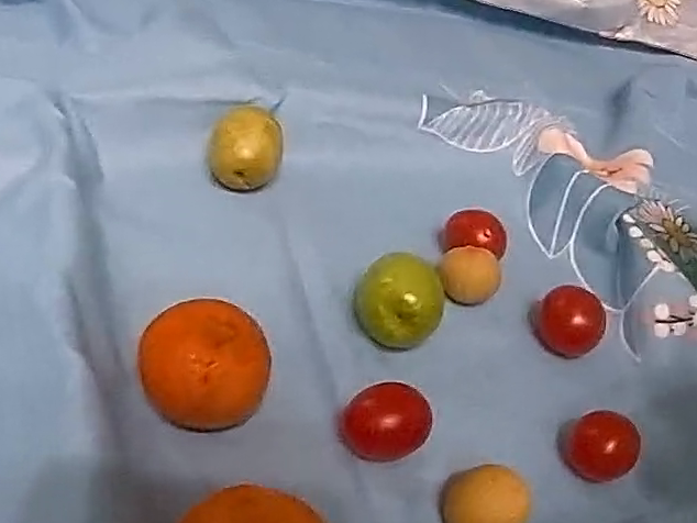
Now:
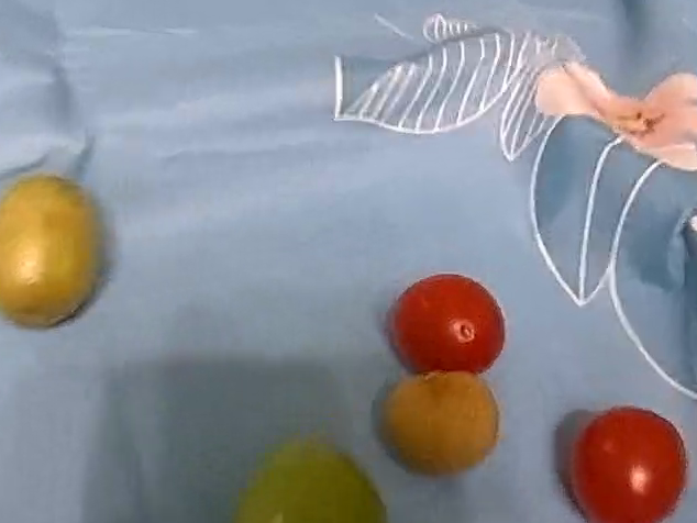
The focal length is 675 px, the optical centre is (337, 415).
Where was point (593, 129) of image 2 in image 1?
[571, 162]
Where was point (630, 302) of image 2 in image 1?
[581, 261]
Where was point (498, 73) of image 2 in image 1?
[517, 125]
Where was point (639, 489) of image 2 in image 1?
[577, 326]
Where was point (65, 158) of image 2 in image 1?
[267, 103]
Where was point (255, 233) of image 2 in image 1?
[365, 178]
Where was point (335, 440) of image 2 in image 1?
hidden
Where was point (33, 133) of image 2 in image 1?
[246, 86]
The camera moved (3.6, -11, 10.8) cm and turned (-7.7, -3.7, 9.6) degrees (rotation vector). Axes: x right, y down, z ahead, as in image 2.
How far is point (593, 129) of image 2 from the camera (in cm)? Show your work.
Same point in image 1: (571, 162)
Lens distortion: too large to triangulate
Depth ≈ 20.6 cm
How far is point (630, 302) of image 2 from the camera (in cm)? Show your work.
Same point in image 1: (581, 261)
Lens distortion: too large to triangulate
Depth ≈ 20.2 cm
